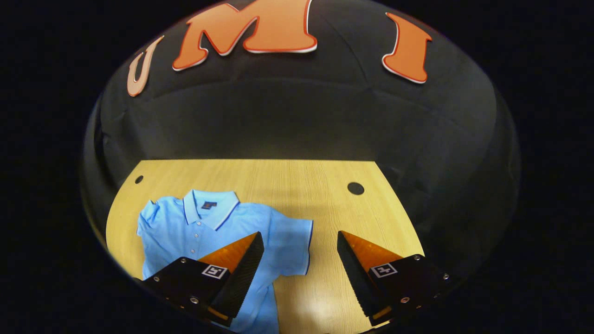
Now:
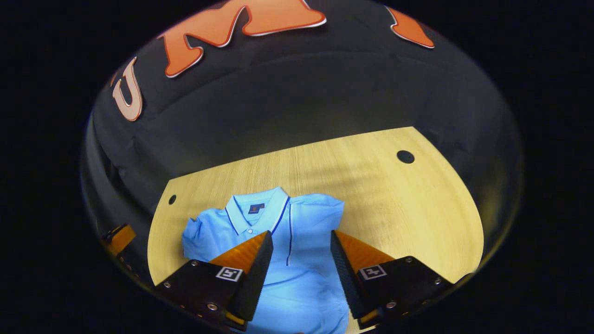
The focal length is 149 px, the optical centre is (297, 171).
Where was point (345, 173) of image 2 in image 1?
[295, 192]
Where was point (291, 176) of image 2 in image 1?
[246, 184]
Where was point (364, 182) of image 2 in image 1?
[309, 203]
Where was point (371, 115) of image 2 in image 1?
[335, 145]
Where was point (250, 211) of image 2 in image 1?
[203, 206]
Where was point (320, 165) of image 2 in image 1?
[274, 180]
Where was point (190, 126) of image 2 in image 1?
[176, 117]
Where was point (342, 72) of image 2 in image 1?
[318, 102]
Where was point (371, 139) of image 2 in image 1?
[328, 166]
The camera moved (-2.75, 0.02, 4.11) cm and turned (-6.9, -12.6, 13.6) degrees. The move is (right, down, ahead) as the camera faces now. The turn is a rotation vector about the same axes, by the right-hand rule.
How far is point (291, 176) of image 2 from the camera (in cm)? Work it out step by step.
Same point in image 1: (246, 184)
Lens distortion: small
Corrected for the turn = (246, 184) rotated by (6.9, 12.6, -13.6) degrees = (283, 173)
Parallax in x = 283 - 291 = -8 px, too small to triangulate
Depth by eye ≈ 36.2 cm
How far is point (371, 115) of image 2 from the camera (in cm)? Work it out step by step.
Same point in image 1: (335, 145)
Lens distortion: too large to triangulate
Depth by eye ≈ 33.0 cm
